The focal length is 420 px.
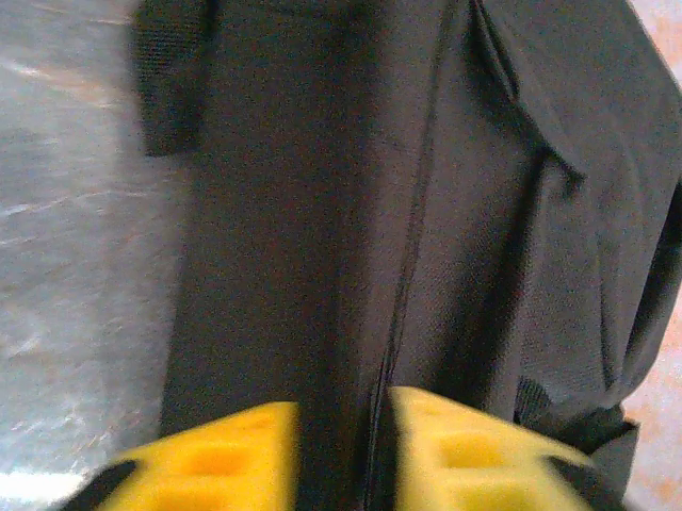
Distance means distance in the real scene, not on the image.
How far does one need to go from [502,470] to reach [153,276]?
0.538 ft

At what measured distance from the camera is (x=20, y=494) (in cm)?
16.8

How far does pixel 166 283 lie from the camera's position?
189 mm

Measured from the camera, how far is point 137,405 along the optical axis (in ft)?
0.625

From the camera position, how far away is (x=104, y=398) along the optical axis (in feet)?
0.595

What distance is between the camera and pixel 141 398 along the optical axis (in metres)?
0.191

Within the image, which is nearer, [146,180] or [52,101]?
[52,101]

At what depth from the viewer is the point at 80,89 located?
157mm

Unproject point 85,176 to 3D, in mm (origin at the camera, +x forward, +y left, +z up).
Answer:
(162, 98, 31)

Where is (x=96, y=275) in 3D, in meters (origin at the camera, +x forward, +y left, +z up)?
(0.171, 0.098, -0.008)

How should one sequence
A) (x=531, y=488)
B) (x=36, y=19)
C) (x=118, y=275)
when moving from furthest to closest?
(x=118, y=275) → (x=36, y=19) → (x=531, y=488)

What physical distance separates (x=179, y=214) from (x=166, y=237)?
0.012 m

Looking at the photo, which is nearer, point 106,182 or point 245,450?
point 245,450

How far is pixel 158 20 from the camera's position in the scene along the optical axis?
0.530ft

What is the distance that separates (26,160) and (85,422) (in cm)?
11.0

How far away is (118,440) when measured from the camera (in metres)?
0.188

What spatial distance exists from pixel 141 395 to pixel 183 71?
0.142 m

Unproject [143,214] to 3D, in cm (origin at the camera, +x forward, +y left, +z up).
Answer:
(17.8, 8.2, 1.8)

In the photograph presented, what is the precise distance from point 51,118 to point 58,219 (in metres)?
0.037

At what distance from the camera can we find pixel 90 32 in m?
0.155

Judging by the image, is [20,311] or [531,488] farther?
[20,311]

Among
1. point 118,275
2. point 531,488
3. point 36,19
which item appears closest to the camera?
point 531,488
